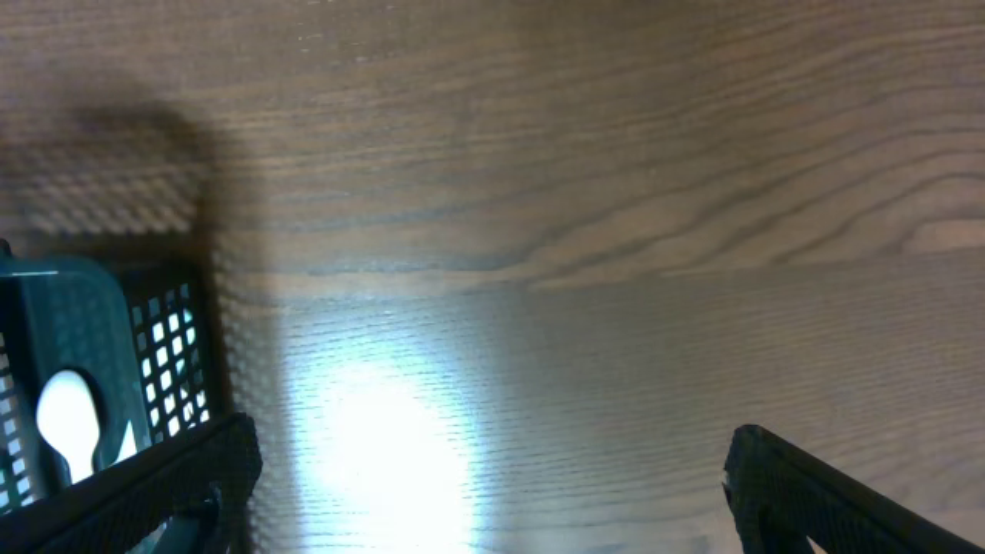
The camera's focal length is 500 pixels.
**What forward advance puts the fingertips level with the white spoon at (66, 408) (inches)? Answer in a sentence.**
The fingertips would draw level with the white spoon at (66, 408) after a forward move of 6.2 inches.

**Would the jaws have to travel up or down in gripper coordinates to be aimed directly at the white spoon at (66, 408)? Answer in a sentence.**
In the gripper's frame, the vertical direction toward the white spoon at (66, 408) is down.

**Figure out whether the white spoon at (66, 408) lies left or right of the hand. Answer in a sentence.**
The white spoon at (66, 408) lies to the gripper's left.

